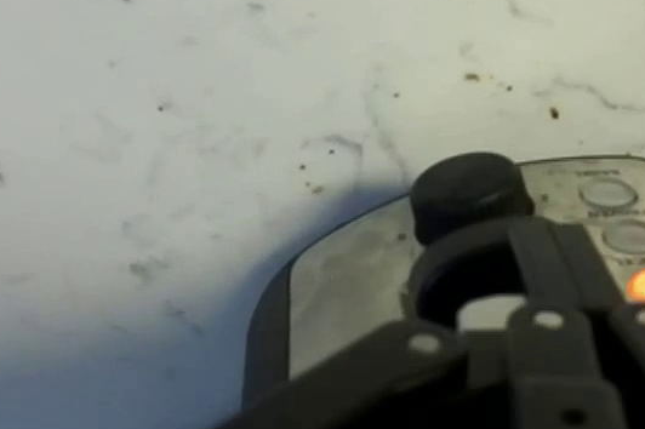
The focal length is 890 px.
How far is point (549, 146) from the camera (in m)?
0.252
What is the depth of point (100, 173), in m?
0.246
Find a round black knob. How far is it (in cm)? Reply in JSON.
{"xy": [467, 190], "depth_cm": 20.5}
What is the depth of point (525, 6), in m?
0.232
